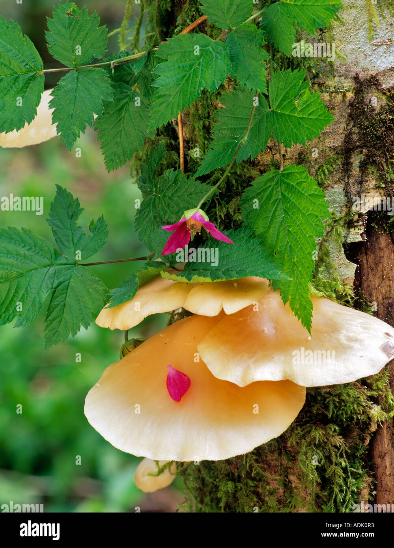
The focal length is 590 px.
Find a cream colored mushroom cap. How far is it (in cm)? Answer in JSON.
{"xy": [197, 411], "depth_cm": 26.5}
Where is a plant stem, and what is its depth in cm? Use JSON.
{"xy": [233, 157], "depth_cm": 26.1}
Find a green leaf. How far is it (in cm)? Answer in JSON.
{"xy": [289, 229], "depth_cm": 25.1}
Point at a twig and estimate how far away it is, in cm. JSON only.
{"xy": [112, 261], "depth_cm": 29.0}
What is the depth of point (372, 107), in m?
0.288
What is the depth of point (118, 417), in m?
0.273
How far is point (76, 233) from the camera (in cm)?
28.5
